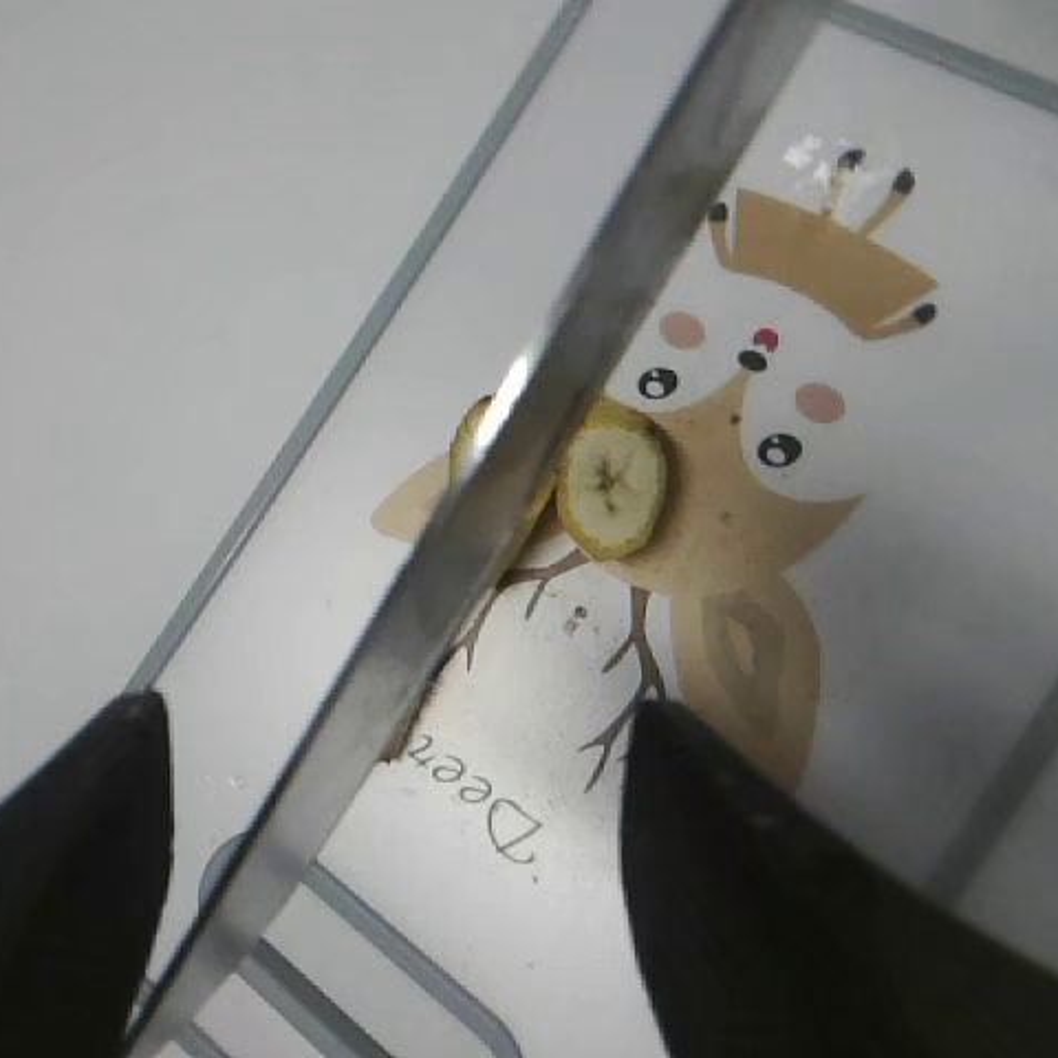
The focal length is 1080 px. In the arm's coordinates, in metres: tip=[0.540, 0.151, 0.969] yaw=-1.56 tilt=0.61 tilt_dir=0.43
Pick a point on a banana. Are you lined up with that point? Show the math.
Banana: pixel (609, 494)
Going straight down, the gripper lands at: (577, 737)
Gap right in the image ~ 0.013 m
Gap up in the image ~ 0.065 m
Image right, in the arm's axes = (cos(yaw), sin(yaw)) = (cos(-1.56), sin(-1.56)) = (0.011, -1.000)
Image up, in the arm's axes = (-sin(yaw), cos(yaw)) = (1.000, 0.011)
Move = gap right * image right + gap up * image up = 0.013 * (0.011, -1.000) + 0.065 * (1.000, 0.011) = (0.065, -0.012) m
Goal = tip + move = (0.540, 0.151) + (0.065, -0.012) = (0.605, 0.139) m
Distance to move = sqrt(0.065**2 + (-0.012)**2) = 0.066 m
Lined up (within 0.02 m)? 0.066 >= 0.02, so no
